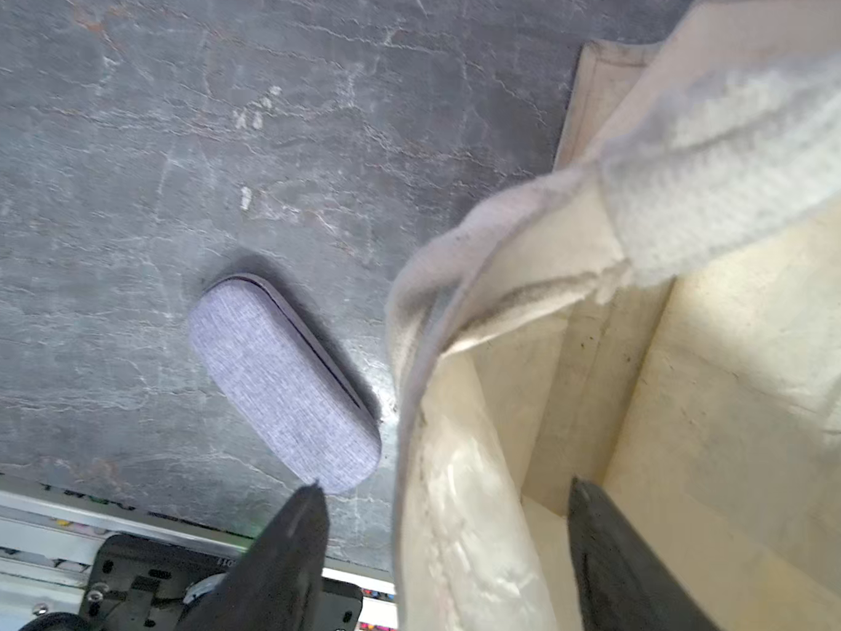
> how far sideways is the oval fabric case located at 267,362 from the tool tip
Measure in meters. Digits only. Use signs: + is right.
-0.108
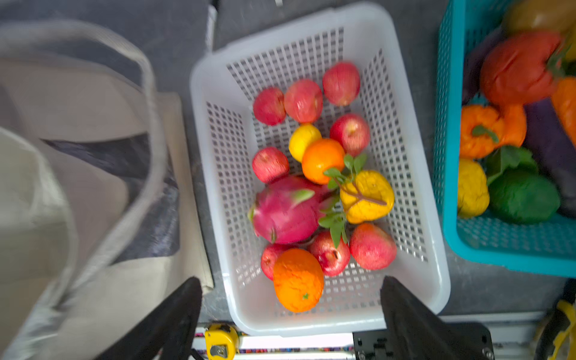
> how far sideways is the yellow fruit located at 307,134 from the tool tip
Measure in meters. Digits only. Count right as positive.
+0.026
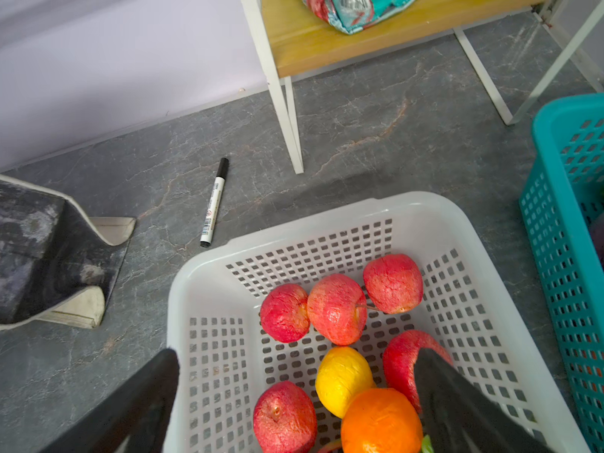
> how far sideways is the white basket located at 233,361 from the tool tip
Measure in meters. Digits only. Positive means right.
-0.063
